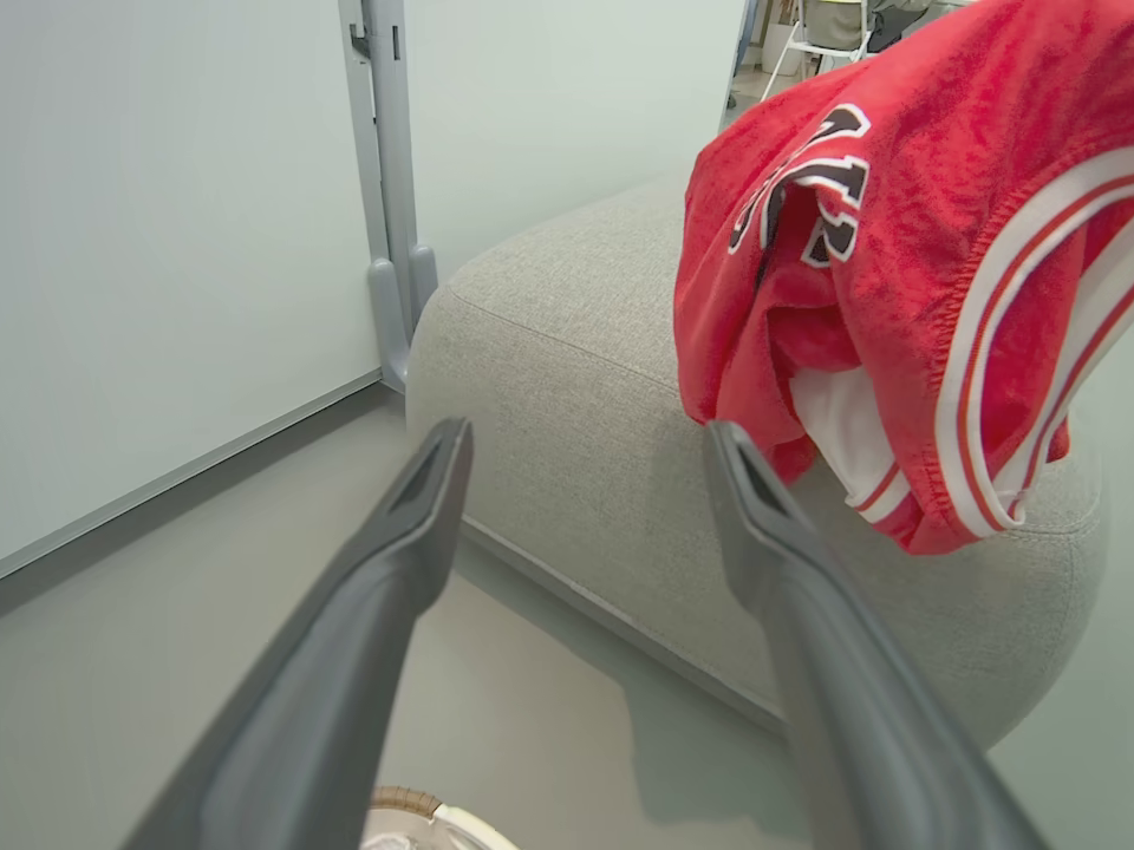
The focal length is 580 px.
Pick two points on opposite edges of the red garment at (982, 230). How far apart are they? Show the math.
Physical span ≈ 14.8 cm
Endpoints: (789, 90), (1121, 330)
Span in pixels = √((1121 - 789)² + (330 - 90)²) = 410 px
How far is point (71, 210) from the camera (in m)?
0.467
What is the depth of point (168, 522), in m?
0.665
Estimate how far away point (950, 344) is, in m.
0.193
